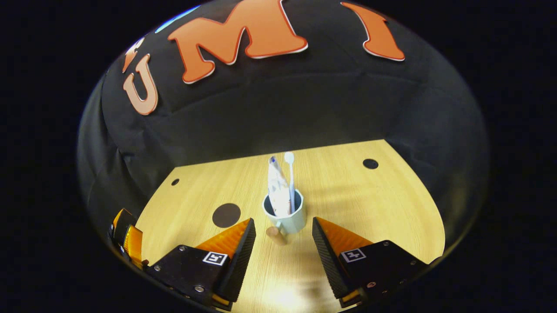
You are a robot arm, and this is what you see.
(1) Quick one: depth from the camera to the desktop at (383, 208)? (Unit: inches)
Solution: Approximately 10.9 inches.
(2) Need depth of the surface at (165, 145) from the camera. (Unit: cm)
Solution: Roughly 56.4 centimetres from the viewpoint.
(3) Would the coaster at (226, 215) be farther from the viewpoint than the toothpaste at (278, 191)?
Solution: yes
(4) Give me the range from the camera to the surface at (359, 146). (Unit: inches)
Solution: Maybe 19.6 inches.
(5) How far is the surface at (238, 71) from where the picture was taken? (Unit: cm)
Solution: 30.7 centimetres or so.
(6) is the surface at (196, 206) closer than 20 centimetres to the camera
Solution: no
